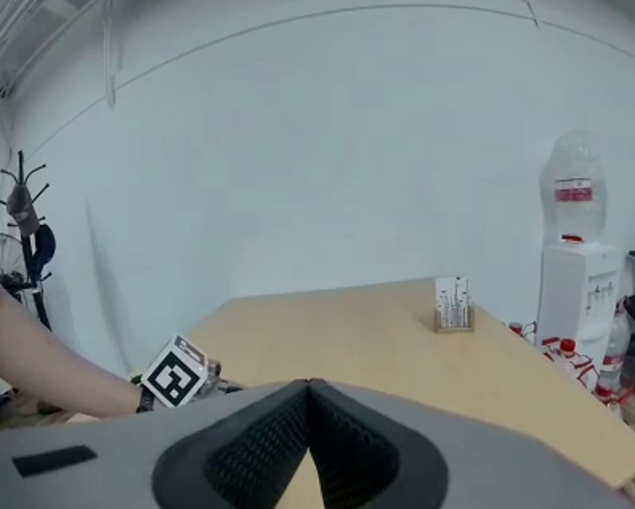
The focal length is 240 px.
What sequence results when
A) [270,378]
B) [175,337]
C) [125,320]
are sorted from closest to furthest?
[175,337] < [270,378] < [125,320]

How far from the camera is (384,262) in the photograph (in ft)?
3.64

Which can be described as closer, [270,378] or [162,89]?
[270,378]

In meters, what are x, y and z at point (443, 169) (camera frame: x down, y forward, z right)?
(-0.395, 1.027, 0.583)

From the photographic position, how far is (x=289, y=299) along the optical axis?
41.86 inches

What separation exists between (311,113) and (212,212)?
0.69 metres

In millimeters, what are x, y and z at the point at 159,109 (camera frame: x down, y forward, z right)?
(-835, 1122, -897)

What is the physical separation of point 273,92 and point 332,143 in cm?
40.0

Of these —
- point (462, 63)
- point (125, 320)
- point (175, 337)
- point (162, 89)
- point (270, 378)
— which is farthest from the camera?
point (125, 320)

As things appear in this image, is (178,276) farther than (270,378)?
Yes

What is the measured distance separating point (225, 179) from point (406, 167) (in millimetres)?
866

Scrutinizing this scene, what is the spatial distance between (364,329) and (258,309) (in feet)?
1.60

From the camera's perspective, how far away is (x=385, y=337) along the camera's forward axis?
616mm

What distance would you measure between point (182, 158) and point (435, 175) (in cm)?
127.5

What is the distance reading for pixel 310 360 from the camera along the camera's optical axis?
22.01 inches

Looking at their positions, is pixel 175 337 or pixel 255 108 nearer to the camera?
pixel 175 337

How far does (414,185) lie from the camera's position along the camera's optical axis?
1.05 metres

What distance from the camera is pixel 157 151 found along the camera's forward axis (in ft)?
3.79

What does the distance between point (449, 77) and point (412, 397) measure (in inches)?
52.95

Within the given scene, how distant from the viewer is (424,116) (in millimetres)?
1002

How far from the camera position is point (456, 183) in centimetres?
103.0

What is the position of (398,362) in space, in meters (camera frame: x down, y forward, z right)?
(0.239, 0.501, 0.182)

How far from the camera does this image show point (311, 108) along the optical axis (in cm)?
104.5
